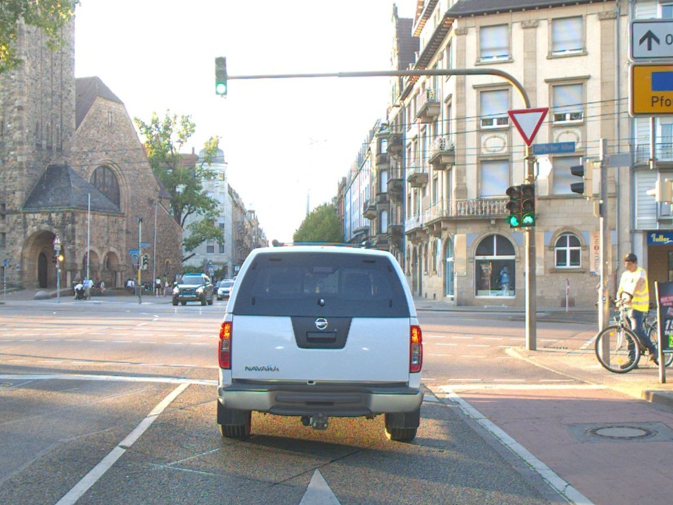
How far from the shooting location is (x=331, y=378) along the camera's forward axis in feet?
24.0

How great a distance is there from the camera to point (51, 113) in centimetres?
7823

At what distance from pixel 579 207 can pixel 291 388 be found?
138 feet

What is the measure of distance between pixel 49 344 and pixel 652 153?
35422 mm

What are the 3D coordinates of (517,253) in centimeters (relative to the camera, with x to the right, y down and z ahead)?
(979, 6, 4838)

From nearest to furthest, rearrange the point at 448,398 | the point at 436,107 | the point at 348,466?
the point at 348,466, the point at 448,398, the point at 436,107

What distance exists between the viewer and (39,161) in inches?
3009

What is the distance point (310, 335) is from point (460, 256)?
140ft

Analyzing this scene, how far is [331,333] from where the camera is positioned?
24.1 ft

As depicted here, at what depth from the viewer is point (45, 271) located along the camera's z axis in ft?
257

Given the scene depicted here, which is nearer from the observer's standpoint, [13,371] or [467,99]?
[13,371]

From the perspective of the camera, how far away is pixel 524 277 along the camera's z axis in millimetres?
48231

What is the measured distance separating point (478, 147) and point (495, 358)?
34.1 meters

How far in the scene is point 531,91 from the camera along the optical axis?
4839cm

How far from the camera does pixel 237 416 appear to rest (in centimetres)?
785

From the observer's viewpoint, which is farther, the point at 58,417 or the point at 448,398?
the point at 448,398

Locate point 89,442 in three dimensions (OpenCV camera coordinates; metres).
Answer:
(-2.24, 1.64, 8.06)

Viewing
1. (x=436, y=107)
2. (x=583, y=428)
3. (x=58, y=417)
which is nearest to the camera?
(x=583, y=428)

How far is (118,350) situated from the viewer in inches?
700

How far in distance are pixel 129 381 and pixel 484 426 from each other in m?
5.50

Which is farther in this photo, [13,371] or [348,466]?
[13,371]

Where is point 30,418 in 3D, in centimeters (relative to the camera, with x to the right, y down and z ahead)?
(-323, 167, 940)

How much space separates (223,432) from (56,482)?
5.92ft
